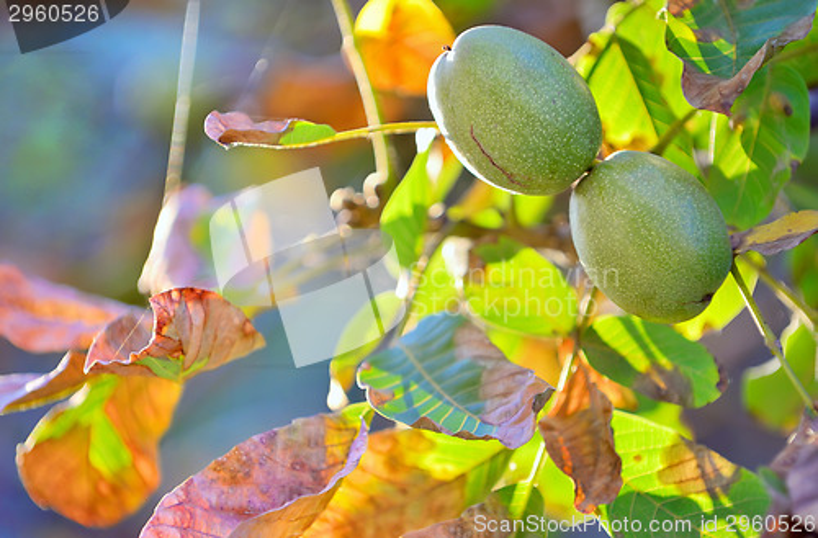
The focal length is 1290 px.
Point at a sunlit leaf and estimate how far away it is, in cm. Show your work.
Location: (409, 484)
Opposite edges: (303, 535), (507, 450)
Span in pixels = √((507 - 303)² + (535 - 450)²) = 221 px
Physical span ≈ 6.1 cm
Depth = focal length · physical span / span in pixels = 1290 · 6.1 / 221 = 35.6 cm
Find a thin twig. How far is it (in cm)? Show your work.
Location: (578, 339)
Opposite edges: (558, 391), (596, 286)
Span in pixels = √((596 - 558)² + (391 - 286)²) = 112 px
Physical span ≈ 3.3 cm
Depth = focal length · physical span / span in pixels = 1290 · 3.3 / 112 = 38.0 cm
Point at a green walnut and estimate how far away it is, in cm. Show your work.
Location: (514, 112)
Opposite edges: (449, 49), (581, 174)
Span in pixels = √((581 - 449)² + (174 - 49)²) = 182 px
Physical span ≈ 4.5 cm
Depth = focal length · physical span / span in pixels = 1290 · 4.5 / 182 = 31.9 cm
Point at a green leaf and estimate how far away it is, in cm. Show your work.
Location: (453, 383)
Opposite edges: (367, 360), (540, 407)
Span in pixels = √((540 - 367)² + (407 - 360)²) = 179 px
Physical span ≈ 4.7 cm
Depth = focal length · physical span / span in pixels = 1290 · 4.7 / 179 = 33.9 cm
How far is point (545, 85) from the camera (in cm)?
31.8
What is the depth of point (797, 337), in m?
0.44
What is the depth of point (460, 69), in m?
0.32
